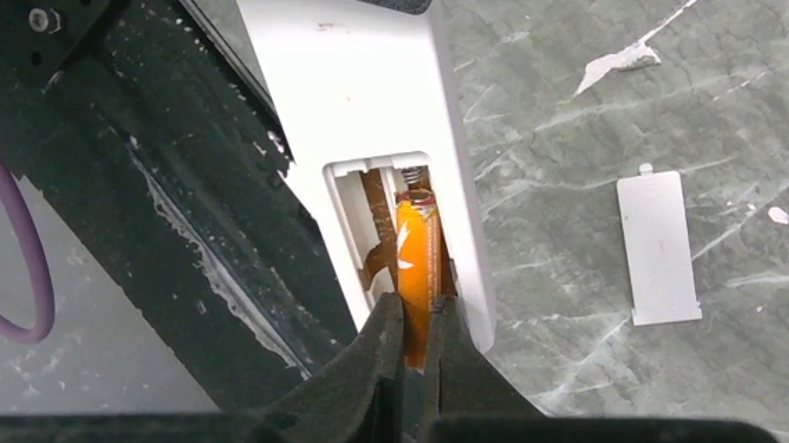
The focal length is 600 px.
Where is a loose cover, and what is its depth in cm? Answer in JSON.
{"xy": [657, 245], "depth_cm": 23.7}
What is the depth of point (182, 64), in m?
0.268
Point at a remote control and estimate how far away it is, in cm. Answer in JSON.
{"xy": [352, 79], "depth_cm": 11.5}
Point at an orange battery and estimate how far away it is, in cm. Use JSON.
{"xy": [413, 259], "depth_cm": 13.4}
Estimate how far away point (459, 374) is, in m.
0.091
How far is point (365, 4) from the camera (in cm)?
10.7
